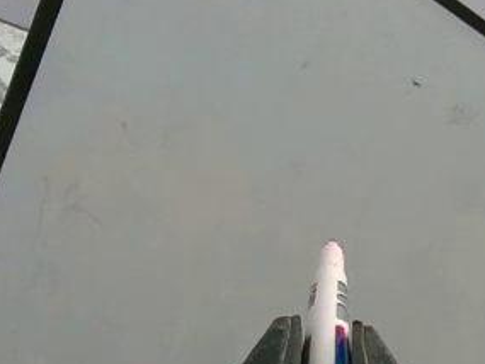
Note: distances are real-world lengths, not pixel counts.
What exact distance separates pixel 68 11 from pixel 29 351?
4.88 inches

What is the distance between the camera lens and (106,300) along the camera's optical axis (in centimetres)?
26.7

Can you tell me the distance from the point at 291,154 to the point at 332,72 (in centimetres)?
3.8

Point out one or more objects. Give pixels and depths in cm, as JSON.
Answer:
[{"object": "marker", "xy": [329, 303], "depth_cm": 15.3}]

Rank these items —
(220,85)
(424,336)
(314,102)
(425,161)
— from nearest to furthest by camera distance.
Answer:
(220,85) → (314,102) → (425,161) → (424,336)

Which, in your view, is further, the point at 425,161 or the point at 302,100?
the point at 425,161

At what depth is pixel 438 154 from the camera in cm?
32.3

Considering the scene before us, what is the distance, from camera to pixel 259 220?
0.29m

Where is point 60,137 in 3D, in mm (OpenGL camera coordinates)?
(-62, 15, -244)

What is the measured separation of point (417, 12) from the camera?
0.968ft

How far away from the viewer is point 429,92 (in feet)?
1.02

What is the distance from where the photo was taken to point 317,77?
28.2 cm

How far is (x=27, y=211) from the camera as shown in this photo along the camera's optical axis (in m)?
0.25

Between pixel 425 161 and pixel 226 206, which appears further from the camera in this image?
pixel 425 161

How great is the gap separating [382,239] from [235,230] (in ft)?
0.26

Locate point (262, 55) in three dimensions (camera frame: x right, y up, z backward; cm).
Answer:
(0.9, 4.9, -26.9)

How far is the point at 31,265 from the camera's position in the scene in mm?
251
